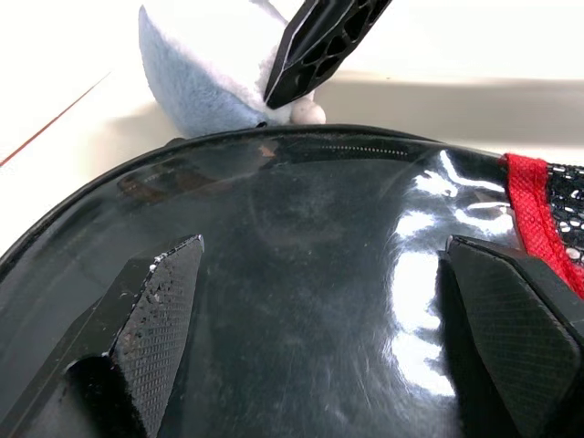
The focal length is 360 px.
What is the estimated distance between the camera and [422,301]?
9.7cm

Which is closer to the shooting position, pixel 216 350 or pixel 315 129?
pixel 216 350

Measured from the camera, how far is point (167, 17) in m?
0.13

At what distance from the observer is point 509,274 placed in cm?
7.2

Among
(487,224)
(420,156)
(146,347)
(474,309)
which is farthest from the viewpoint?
(420,156)

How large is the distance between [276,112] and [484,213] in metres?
0.09

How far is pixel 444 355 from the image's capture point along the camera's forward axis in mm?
87

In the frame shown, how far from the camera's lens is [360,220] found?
0.12 m

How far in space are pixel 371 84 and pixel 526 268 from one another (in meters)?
0.16

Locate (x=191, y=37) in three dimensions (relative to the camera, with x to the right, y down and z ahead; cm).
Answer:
(-3.6, -6.6, 12.9)

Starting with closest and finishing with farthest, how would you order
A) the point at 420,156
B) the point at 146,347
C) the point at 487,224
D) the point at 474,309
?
the point at 146,347 → the point at 474,309 → the point at 487,224 → the point at 420,156

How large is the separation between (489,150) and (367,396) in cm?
12.7

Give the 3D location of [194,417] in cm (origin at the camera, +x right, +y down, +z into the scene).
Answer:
(-2.2, 4.5, 8.2)

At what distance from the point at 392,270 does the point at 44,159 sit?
6.68 inches

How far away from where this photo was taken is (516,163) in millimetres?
120

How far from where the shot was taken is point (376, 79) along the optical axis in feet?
0.68

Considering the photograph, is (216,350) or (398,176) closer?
(216,350)

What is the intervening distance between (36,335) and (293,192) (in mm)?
88

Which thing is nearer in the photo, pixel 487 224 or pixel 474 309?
pixel 474 309

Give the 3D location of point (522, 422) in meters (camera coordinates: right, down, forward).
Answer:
(0.044, 0.038, 0.067)

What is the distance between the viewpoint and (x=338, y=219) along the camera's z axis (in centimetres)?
11.8

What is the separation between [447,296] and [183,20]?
0.13 metres

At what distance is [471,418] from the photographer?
77 mm
